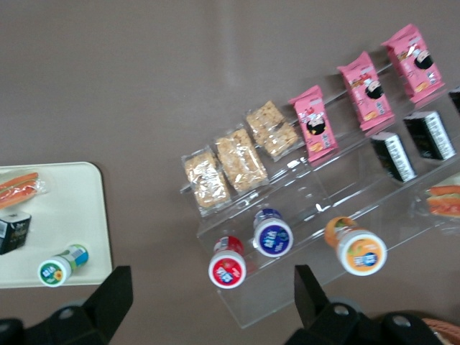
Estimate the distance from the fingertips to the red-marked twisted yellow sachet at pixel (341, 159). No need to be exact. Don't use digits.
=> can't see any red-marked twisted yellow sachet
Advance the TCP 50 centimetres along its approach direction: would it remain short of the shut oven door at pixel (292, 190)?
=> no shut oven door in view
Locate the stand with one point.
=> (315, 208)
